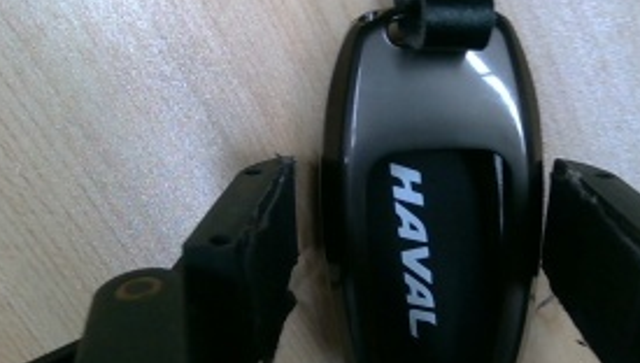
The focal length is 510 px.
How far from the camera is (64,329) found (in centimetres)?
13.0

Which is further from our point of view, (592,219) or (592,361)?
(592,361)

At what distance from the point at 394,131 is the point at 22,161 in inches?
3.39

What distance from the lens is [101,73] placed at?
114 mm

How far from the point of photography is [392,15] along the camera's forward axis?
0.09 m

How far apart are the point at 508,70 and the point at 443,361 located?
0.06m

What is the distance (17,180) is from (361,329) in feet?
0.28

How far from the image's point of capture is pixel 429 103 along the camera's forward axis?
0.08m

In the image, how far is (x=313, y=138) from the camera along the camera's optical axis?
0.12 meters

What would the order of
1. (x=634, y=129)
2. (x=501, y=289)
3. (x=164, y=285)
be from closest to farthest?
1. (x=164, y=285)
2. (x=501, y=289)
3. (x=634, y=129)

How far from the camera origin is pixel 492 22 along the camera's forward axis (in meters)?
0.08

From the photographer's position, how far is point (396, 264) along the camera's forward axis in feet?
0.34

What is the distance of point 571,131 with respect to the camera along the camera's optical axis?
111mm

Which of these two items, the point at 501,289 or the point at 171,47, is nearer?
the point at 501,289

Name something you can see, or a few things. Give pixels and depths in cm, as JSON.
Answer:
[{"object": "wooden tabletop", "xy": [64, 50], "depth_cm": 11.4}, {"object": "glossy black key fob", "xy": [424, 238], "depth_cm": 9.8}]

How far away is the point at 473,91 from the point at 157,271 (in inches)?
2.20

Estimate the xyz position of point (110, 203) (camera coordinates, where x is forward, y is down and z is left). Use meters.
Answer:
(0.122, 0.005, 0.047)

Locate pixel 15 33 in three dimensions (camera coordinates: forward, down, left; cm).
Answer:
(11.3, -3.1, 6.3)
